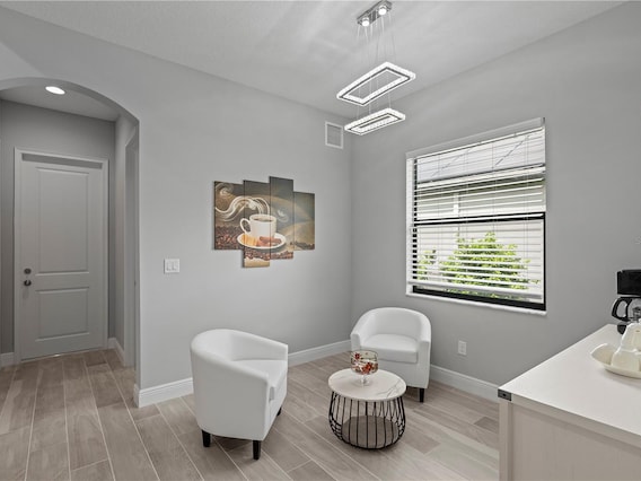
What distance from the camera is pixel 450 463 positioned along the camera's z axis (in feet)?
7.15

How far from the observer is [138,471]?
81.7 inches

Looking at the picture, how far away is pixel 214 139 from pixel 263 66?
31.6 inches

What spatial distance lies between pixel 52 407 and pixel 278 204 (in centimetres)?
264

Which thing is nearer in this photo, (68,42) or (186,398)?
(68,42)

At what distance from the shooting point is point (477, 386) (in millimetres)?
3135

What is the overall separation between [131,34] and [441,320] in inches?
143

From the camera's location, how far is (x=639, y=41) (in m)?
2.31

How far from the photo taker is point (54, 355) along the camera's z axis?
4.09m

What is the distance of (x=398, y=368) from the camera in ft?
9.96

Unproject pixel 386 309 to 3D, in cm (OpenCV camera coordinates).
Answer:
(67, 71, 360)

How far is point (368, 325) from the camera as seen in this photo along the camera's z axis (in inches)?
135

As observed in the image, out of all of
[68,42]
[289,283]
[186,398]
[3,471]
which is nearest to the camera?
[3,471]

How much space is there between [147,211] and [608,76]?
359cm

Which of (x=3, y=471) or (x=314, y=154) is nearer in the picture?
(x=3, y=471)

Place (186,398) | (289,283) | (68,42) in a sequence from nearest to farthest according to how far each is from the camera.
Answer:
(68,42)
(186,398)
(289,283)

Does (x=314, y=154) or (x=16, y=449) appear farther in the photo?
(x=314, y=154)

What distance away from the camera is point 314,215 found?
4085 millimetres

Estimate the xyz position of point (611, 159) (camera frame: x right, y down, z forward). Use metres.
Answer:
(1.97, -0.55, 2.42)

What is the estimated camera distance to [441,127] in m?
3.44

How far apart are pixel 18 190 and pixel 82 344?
6.38 ft

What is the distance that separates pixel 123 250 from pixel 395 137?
3.30 m

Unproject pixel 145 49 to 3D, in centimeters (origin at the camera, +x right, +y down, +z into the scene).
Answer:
(-146, -159, 288)
